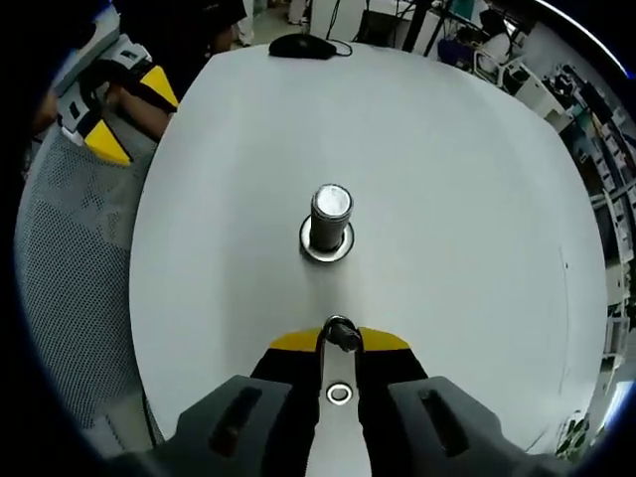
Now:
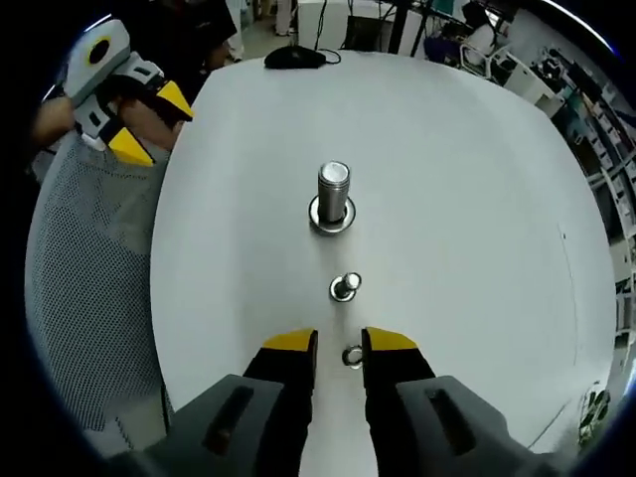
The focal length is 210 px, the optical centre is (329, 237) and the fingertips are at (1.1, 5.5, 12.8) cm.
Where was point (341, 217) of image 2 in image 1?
[337, 244]
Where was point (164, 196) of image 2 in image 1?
[146, 197]
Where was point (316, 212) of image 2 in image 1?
[308, 235]
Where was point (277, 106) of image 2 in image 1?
[277, 99]
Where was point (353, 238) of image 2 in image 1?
[349, 265]
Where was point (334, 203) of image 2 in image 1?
[330, 234]
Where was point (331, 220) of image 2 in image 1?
[325, 248]
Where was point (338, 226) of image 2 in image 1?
[332, 254]
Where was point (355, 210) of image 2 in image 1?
[353, 235]
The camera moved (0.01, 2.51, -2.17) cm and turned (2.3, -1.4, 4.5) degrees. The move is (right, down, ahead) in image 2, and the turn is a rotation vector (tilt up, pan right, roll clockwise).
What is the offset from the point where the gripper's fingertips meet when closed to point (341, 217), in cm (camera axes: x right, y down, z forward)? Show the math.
Match in image 1: (337, 244)
Lens distortion: small
With the camera's turn undone = (337, 244) rotated by (-2.3, 1.4, -4.5) degrees = (343, 252)
Parallax in y = 252 − 217 = 35 px
Pixels from centre = 252 − 237 = 15 px
Depth = (focal length × move down − pixels from centre × move ahead) / parallax = (210 × 2.51 − 15 × (-2.17)) / 35 = (527.1 − (-32.55)) / 35 = 559.65 / 35 = 16.0 cm
Right of the camera = (x − centre x) × depth / focal length = (341 − 329) × 16.0 / 210 = 0.9 cm
Down from the camera = (y − centre y) × depth / focal length = (217 − 237) × 16.0 / 210 = -1.5 cm
Offset = (right, down, depth) − fingertips = (0.9, -1.5, 16.0) − (1.1, 5.5, 12.8) = (-0.2, -7.0, 3.2) cm
Would closing now pinch that exact spot? no
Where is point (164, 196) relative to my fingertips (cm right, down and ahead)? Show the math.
Match in image 1: (146, 197)
Lens distortion: too large to triangulate
Estimated depth ≈ 18.3 cm
Right of the camera ≈ -19.1 cm
Down from the camera ≈ -4.8 cm
Offset = (right, down, depth) − fingertips = (-19.1, -4.8, 18.3) − (1.1, 5.5, 12.8) = (-20.2, -10.3, 5.5) cm
Would closing now pinch that exact spot? no
